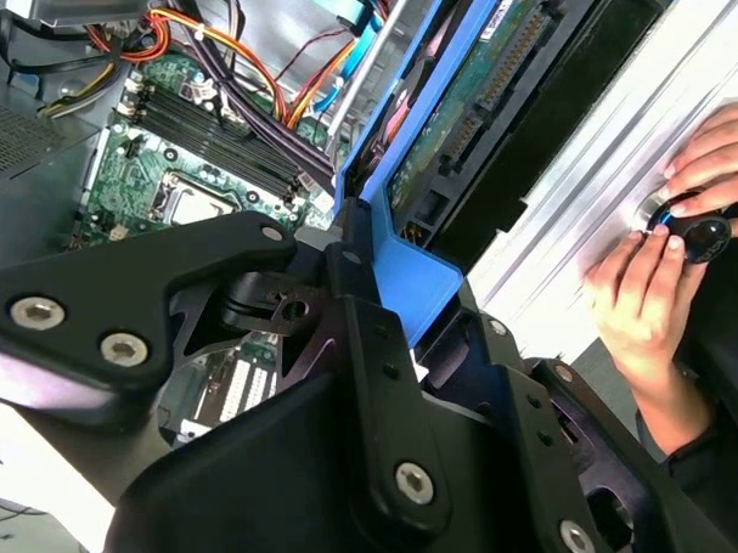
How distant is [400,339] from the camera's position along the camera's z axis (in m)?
0.093

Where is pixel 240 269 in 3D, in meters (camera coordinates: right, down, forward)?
(-0.026, -0.001, 0.098)

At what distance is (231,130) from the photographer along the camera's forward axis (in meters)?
0.380

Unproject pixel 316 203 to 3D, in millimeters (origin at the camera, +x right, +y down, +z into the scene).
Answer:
(-38, -53, 349)

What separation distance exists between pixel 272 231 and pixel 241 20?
0.872 feet

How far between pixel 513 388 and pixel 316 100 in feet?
0.950

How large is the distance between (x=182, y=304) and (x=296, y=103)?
269 millimetres

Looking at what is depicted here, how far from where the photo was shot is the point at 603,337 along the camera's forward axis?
0.501 metres

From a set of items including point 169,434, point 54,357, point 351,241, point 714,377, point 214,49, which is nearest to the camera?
point 54,357

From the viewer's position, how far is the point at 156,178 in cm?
40.8

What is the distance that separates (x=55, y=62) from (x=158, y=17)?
0.426 ft

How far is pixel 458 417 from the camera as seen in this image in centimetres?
9.1

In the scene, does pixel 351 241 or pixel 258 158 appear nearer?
pixel 351 241

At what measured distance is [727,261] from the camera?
0.507 m

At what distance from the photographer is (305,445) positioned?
0.070 m

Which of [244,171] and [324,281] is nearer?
[324,281]

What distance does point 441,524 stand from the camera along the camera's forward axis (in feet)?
0.205

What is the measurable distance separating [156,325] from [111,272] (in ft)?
0.044

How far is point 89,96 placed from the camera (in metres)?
0.359

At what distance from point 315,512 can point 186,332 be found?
4.9cm

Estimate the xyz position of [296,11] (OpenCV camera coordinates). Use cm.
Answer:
(-5.5, -20.0, 36.2)

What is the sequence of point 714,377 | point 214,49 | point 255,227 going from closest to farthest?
point 255,227 → point 214,49 → point 714,377

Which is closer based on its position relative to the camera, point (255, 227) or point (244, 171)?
point (255, 227)
